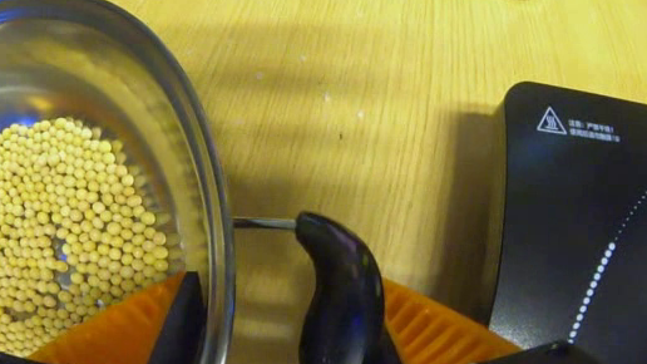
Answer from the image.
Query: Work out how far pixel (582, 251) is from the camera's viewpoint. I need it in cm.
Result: Maybe 13.5 cm.
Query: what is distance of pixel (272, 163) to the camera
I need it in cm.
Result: Roughly 21.0 cm.
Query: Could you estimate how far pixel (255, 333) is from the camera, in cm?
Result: The depth is 17.5 cm.
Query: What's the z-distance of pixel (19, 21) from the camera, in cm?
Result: I'd estimate 14.2 cm.
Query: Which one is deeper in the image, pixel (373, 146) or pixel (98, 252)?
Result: My answer is pixel (373, 146).
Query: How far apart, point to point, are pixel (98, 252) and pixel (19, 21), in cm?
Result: It's about 14.0 cm.
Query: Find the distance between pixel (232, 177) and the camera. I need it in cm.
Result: It's roughly 20.9 cm from the lens.
